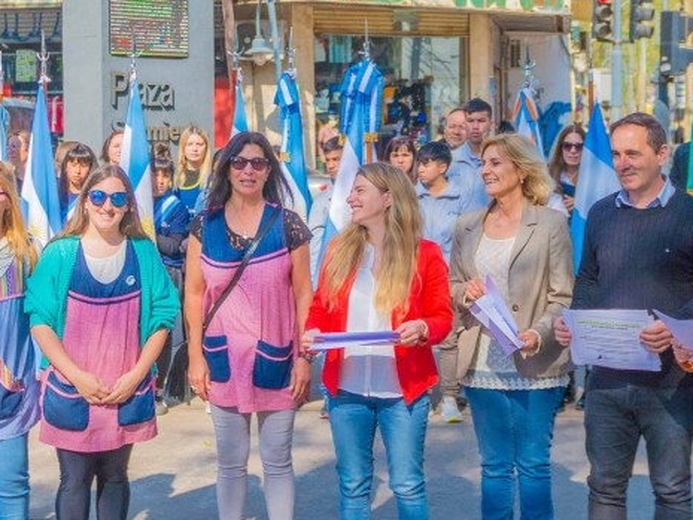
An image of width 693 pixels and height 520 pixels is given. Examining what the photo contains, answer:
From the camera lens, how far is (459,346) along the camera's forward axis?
591 centimetres

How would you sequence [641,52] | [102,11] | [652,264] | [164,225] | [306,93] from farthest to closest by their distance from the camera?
[641,52] > [306,93] > [102,11] > [164,225] > [652,264]

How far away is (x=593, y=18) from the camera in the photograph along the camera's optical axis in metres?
23.5

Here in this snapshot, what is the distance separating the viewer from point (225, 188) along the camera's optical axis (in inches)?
237

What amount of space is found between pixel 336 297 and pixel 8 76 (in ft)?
63.5

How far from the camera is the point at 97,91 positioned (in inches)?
465

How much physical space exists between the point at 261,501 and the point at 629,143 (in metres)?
2.94

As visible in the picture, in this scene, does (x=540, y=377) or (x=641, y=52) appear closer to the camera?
(x=540, y=377)

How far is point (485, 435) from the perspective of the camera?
5.89m

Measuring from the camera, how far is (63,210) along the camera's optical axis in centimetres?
1029

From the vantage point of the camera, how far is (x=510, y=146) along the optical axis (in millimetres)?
6002

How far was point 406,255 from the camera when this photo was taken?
5670mm

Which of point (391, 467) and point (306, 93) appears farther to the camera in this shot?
point (306, 93)

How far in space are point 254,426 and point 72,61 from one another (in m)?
4.34

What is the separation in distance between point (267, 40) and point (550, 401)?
1796 centimetres

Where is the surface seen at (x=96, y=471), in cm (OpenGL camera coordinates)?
(-98, -83, -565)

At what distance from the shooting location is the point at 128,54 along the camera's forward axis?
12.0m

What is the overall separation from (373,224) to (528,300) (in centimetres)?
70

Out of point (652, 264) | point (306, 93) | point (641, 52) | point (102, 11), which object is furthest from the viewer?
point (641, 52)

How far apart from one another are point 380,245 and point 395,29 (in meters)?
18.9

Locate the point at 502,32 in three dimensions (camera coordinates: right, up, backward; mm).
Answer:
(2977, 4341, -27727)

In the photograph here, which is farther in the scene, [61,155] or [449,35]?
[449,35]

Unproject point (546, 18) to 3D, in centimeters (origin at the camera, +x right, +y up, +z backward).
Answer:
(354, 428, -2586)
